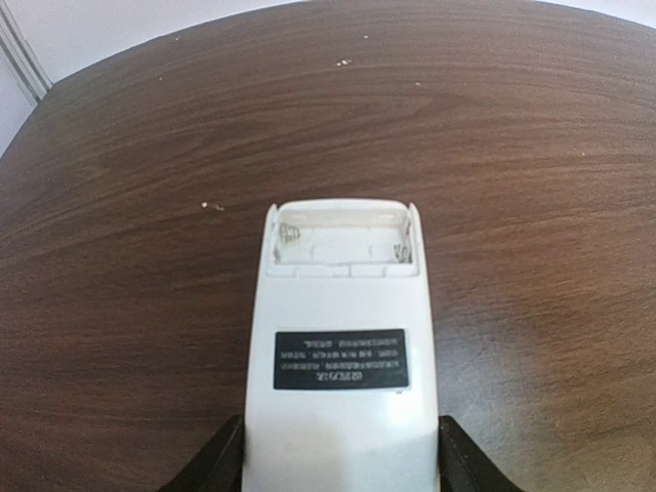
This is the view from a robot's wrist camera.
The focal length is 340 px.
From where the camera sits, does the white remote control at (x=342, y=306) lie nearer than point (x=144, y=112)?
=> yep
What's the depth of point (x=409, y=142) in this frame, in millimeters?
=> 162
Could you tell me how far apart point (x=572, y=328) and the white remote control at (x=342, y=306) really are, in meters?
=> 0.088
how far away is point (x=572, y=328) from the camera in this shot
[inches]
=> 4.2
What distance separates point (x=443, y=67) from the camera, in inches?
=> 8.0
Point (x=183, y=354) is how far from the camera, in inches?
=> 4.6
